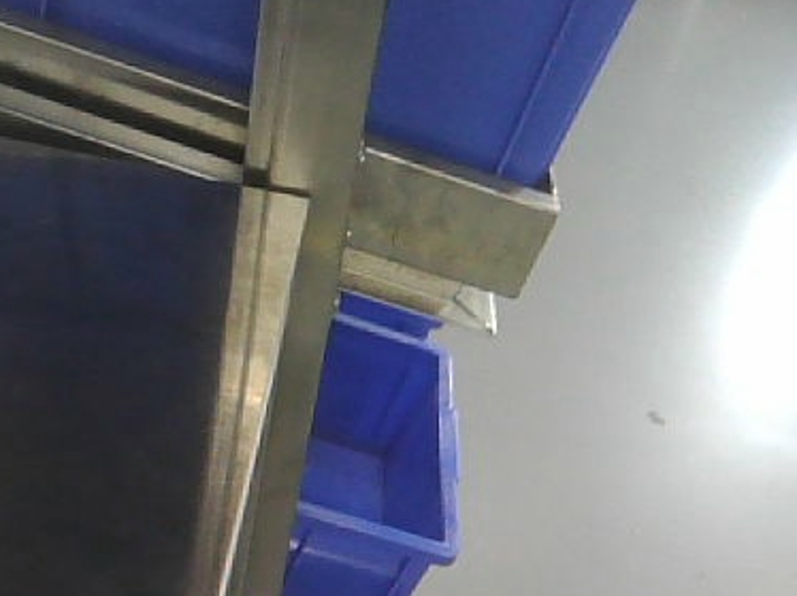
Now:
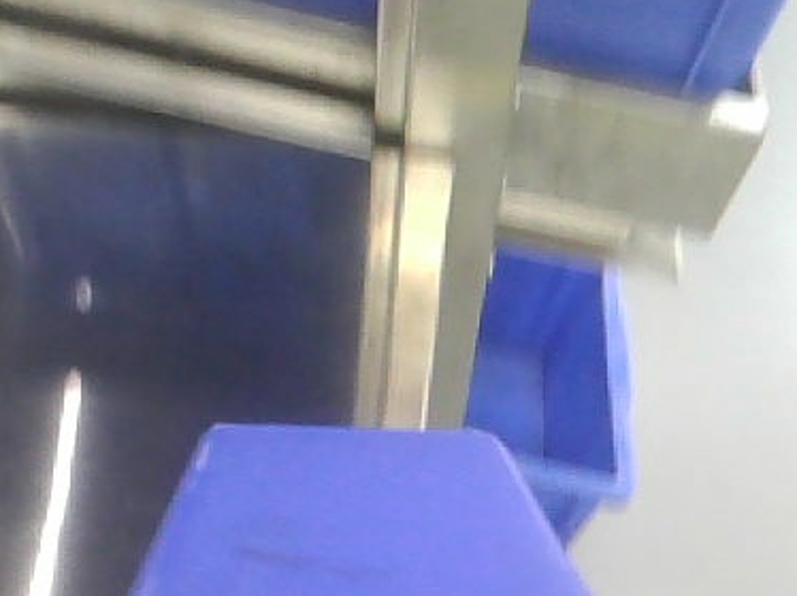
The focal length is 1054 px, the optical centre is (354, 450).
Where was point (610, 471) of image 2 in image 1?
[439, 539]
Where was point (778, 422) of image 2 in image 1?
[591, 532]
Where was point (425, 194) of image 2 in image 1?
[282, 230]
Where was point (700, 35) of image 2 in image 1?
[507, 134]
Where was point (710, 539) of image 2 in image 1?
out of view
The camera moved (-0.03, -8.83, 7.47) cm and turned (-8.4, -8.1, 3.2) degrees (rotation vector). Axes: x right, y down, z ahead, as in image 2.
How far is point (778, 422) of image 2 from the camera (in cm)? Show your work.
Match in image 1: (591, 532)
Lens distortion: small
Corrected for the turn = (591, 532) rotated by (8.4, 8.1, -3.2) degrees = (754, 359)
Shift in y = 359 - 422 = -63 px
Pixels from centre = 359 - 450 = -91 px
Depth = (focal length * move down - pixels from centre * move ahead) / shift = (1054 * (-8.83) - (-91) * 7.47) / (-63) = (-9306.82 - (-679.77)) / (-63) = -8627.05 / (-63) = 136.9 cm
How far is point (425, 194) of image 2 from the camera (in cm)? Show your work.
Match in image 1: (282, 230)
Lens distortion: small
Corrected for the turn = (282, 230) rotated by (8.4, 8.1, -3.2) degrees = (414, 63)
Shift in y = 63 - 194 = -131 px
Pixels from centre = 63 - 450 = -387 px
Depth = (focal length * move down - pixels from centre * move ahead) / shift = (1054 * (-8.83) - (-387) * 7.47) / (-131) = (-9306.82 - (-2890.89)) / (-131) = -6415.93 / (-131) = 49.0 cm
